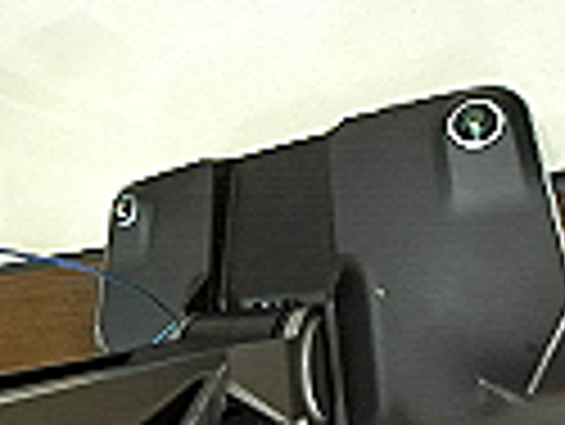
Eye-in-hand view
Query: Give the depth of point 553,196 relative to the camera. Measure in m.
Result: 0.398 meters, roughly.
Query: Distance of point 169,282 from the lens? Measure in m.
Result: Maybe 0.610 meters.
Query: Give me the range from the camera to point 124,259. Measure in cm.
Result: 67.4 centimeters, roughly.
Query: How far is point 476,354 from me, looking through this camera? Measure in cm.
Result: Somewhere near 39.6 centimeters.
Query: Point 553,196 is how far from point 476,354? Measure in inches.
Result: Roughly 6.8 inches in a straight line.
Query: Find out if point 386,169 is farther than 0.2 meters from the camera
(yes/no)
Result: yes
